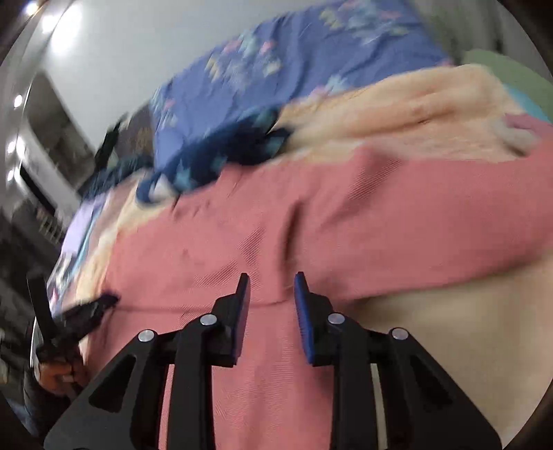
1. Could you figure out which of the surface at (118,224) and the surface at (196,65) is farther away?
I'd go with the surface at (196,65).
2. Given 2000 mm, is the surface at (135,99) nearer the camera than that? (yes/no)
Yes.
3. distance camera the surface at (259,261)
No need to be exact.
I'd estimate 177 mm.
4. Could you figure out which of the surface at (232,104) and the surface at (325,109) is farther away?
The surface at (232,104) is further.
